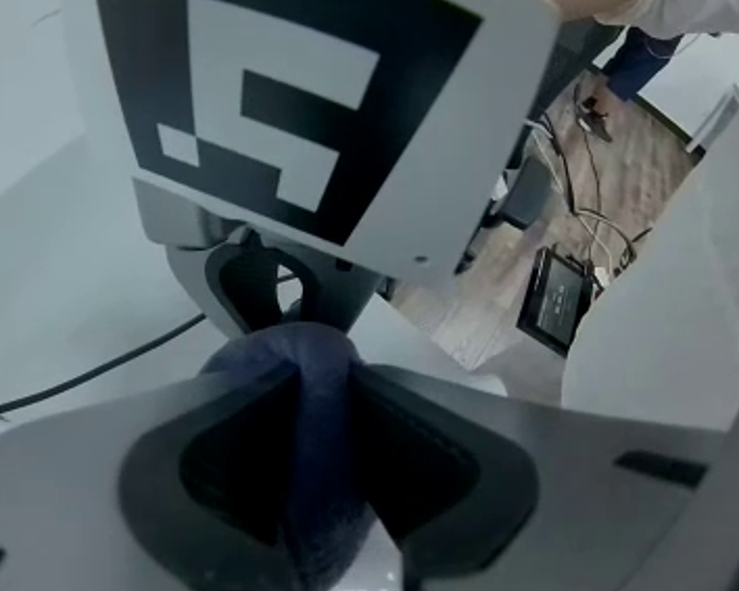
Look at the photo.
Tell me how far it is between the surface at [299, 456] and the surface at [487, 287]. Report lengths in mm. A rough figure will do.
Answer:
1292 mm
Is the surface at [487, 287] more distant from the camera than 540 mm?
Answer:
Yes
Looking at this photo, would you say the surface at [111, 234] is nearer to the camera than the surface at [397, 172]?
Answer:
No
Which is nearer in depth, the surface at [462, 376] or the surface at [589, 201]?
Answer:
The surface at [462, 376]
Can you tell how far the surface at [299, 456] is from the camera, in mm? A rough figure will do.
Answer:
80 mm
